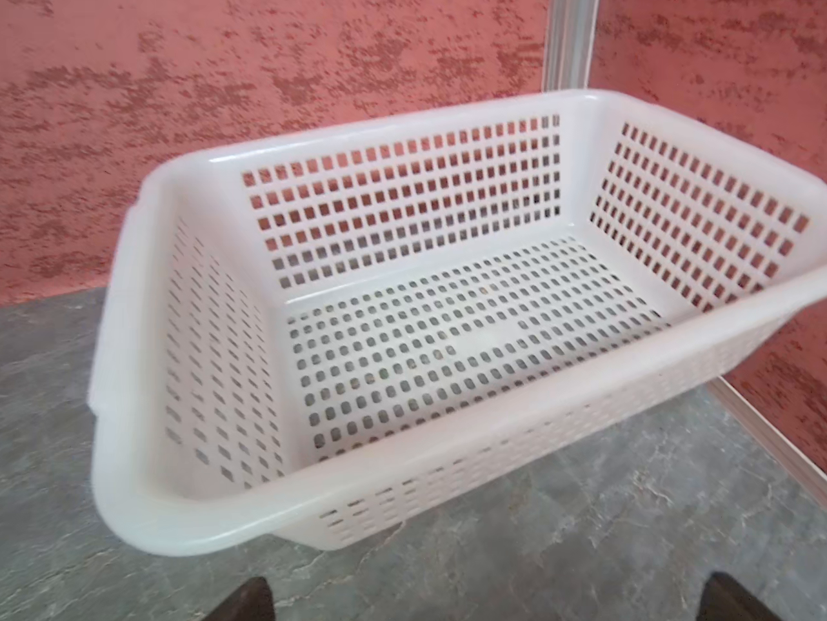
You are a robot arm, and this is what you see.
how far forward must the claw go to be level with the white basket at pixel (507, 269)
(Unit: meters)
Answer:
0.290 meters
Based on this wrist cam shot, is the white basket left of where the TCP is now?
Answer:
No
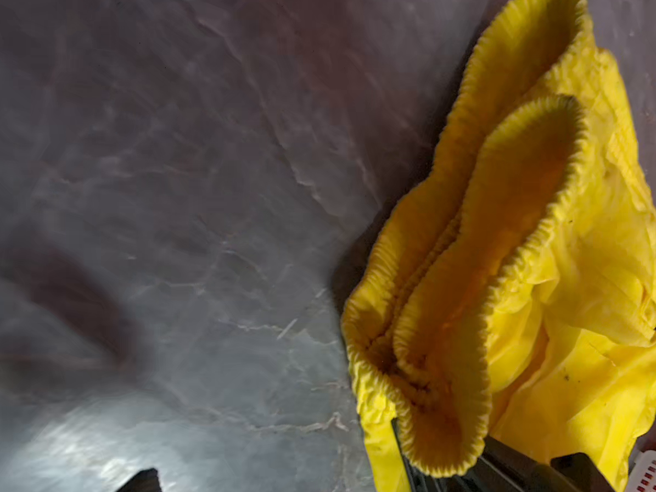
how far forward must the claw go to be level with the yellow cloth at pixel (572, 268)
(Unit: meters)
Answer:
0.097 meters
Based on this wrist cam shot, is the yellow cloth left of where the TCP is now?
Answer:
No
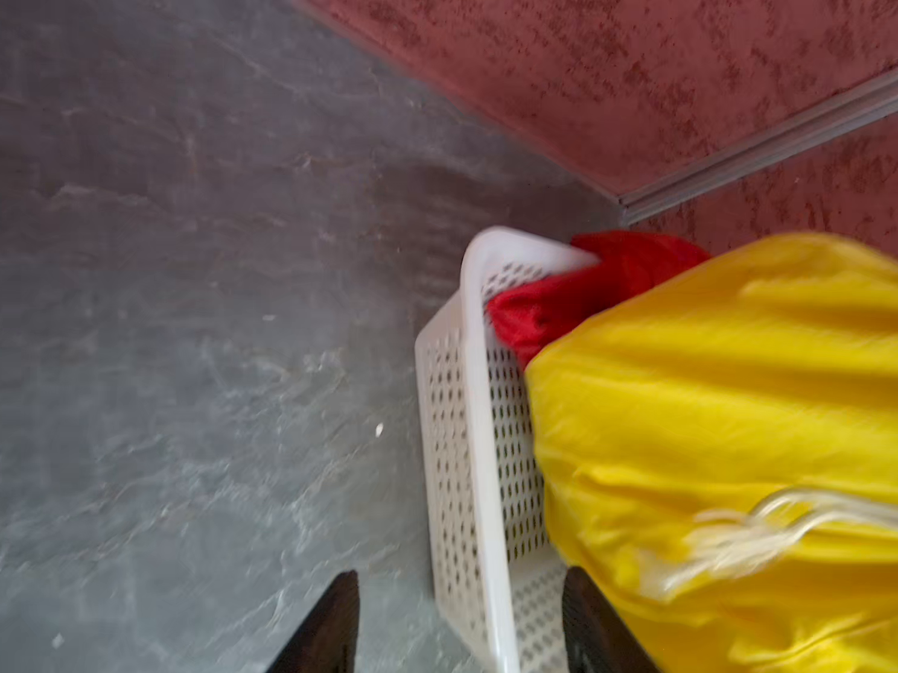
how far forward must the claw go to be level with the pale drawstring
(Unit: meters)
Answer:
0.080 meters
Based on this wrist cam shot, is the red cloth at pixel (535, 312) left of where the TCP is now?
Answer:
No
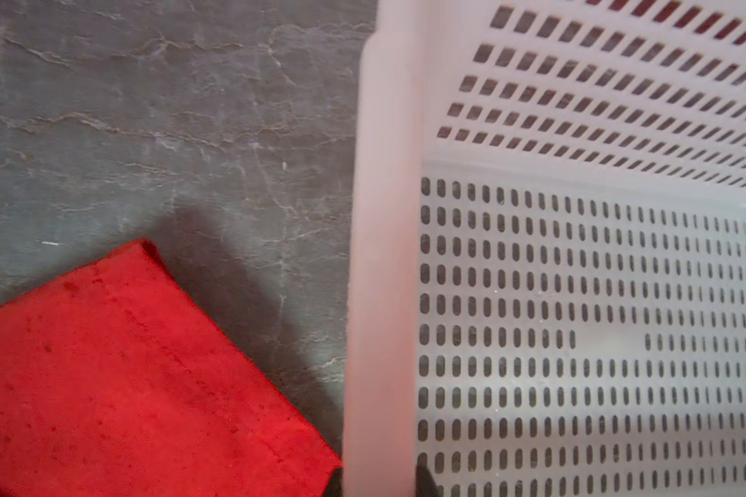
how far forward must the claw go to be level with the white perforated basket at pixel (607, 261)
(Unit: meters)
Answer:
0.145 meters
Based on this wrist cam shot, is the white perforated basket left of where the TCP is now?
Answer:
No
